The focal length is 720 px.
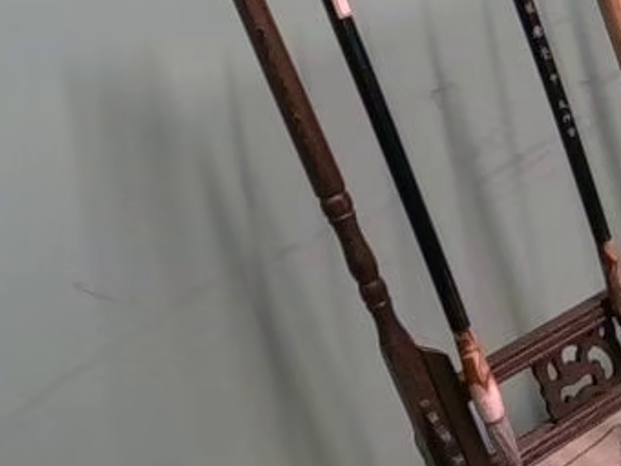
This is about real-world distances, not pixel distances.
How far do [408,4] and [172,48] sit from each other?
0.164m

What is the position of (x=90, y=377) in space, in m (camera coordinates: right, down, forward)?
(-0.143, 0.094, 0.479)

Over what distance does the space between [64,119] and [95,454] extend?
0.219 m

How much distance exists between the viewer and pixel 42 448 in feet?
1.562

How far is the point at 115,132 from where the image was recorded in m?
0.467

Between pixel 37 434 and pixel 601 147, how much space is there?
46.0 centimetres

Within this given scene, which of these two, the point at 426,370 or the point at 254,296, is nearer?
the point at 426,370

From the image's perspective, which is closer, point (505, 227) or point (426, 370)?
point (426, 370)

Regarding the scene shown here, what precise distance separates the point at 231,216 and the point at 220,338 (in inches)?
3.33

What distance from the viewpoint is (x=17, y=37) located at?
446mm

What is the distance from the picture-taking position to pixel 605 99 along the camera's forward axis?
0.555 meters

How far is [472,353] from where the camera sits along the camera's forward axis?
0.372 m

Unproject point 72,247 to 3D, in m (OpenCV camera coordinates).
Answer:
(-0.150, 0.009, 0.467)

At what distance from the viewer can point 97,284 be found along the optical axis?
47.4 cm

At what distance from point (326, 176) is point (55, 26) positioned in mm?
221

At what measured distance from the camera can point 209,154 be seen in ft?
1.588

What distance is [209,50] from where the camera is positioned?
0.476 metres

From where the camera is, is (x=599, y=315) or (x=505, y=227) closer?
(x=599, y=315)

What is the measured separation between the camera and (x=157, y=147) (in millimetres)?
475

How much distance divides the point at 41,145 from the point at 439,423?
0.958ft

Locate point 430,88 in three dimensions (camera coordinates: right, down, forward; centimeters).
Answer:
(8.6, -10.3, 51.0)
